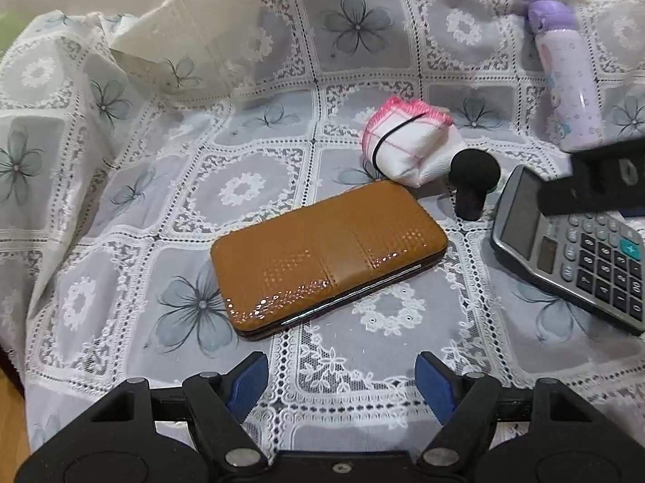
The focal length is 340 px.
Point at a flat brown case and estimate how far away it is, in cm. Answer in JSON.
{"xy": [329, 256], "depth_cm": 21.0}
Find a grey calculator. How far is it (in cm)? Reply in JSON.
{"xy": [579, 261], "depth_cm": 20.1}
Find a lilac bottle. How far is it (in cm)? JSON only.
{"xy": [565, 72], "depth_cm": 25.9}
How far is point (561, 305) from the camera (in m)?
0.190
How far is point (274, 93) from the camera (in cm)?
37.2
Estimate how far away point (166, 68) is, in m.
0.316
